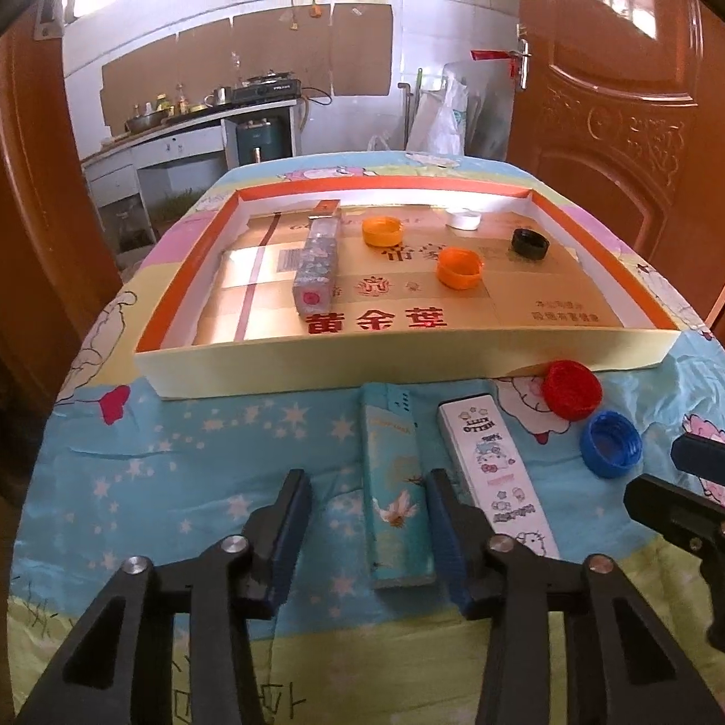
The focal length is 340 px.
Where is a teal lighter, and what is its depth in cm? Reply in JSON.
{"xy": [399, 542], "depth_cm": 10.2}
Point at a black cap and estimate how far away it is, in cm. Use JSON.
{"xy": [532, 245], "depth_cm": 23.2}
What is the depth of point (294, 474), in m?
0.111
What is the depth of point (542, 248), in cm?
22.1
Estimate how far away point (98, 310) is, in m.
0.197
